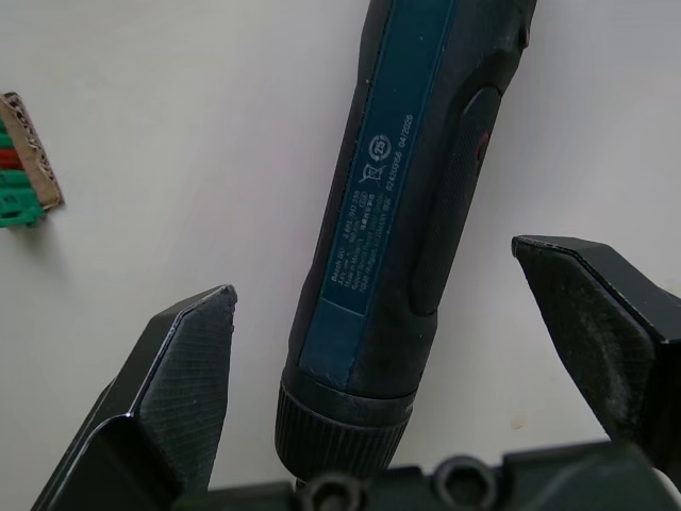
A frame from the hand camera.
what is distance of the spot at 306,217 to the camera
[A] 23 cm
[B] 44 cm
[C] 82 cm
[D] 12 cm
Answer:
[D]
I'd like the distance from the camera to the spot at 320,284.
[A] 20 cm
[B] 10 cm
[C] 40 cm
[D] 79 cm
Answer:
[B]
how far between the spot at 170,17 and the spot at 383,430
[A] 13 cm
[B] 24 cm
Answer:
[A]
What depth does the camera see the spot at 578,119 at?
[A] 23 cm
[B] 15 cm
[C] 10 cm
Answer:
[C]
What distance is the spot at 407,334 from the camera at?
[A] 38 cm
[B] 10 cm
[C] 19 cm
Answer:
[B]
